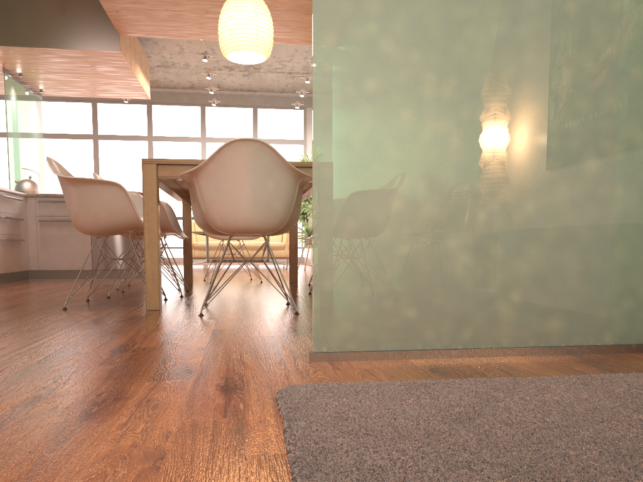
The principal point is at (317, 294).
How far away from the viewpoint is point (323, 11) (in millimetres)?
1592

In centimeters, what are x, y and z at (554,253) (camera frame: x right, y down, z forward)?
(75, -13, 175)

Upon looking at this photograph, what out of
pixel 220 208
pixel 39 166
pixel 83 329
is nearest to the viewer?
pixel 83 329

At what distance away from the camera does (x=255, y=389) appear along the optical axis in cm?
135

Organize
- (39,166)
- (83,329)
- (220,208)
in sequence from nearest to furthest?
(83,329) < (220,208) < (39,166)

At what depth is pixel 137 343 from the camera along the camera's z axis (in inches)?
78.1

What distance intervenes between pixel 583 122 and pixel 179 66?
29.5ft

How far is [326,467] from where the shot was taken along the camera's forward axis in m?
0.81

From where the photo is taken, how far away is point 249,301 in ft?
11.5

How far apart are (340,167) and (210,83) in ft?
31.9

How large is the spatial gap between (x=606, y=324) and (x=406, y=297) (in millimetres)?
678

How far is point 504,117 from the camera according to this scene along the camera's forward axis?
1691mm

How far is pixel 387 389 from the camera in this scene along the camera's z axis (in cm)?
126

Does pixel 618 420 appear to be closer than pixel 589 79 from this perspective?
Yes

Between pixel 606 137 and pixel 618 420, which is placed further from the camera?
pixel 606 137

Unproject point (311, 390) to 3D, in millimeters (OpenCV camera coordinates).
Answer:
(-13, 218, 1270)

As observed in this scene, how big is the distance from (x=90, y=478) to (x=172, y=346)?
3.67 ft

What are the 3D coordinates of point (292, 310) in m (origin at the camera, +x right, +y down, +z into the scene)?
(-0.13, 0.09, 2.99)

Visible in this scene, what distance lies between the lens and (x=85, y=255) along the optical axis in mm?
5944

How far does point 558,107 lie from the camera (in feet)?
5.61

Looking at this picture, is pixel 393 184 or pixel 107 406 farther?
pixel 393 184

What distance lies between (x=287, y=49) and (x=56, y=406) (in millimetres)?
8459

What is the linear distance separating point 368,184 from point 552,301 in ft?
2.30
